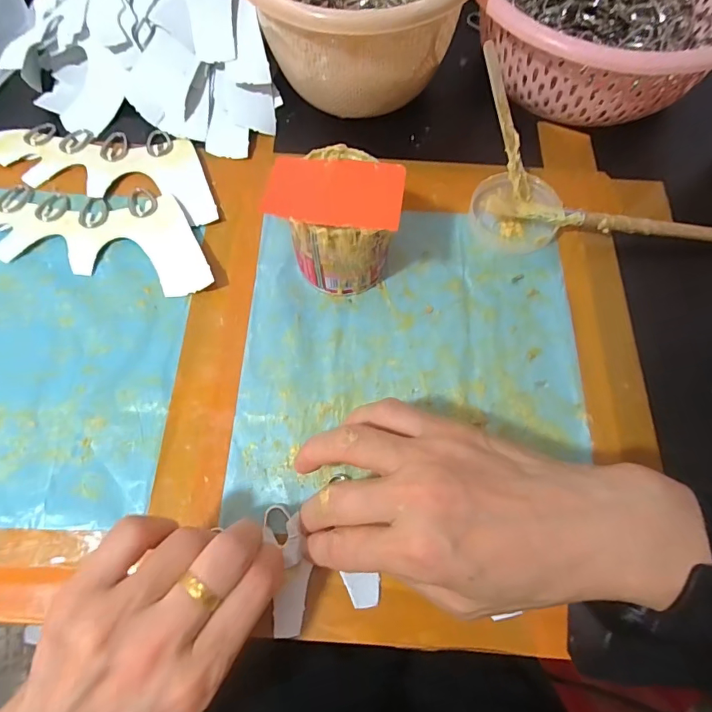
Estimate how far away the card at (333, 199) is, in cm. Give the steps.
Endpoints: (265, 187), (402, 198)
Physical span ≈ 8.0 cm
Apparent span = √((402 − 265)² + (198 − 187)²) = 137 px
Focal length ≈ 450 px
Distance = focal length × physical span / apparent span = 450 × 8.0 / 137 = 26.3 cm
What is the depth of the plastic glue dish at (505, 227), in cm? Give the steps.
Endpoints: (470, 206), (562, 206)
Physical span ≈ 6.8 cm
Apparent span = 562 − 470 = 92 px
Distance = focal length × physical span / apparent span = 450 × 6.8 / 92 = 33.3 cm
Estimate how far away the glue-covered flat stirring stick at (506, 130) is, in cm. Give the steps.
Endpoints: (490, 40), (522, 200)
Physical span ≈ 11.7 cm
Apparent span = √((522 − 490)² + (200 − 40)²) = 163 px
Distance = focal length × physical span / apparent span = 450 × 11.7 / 163 = 32.3 cm
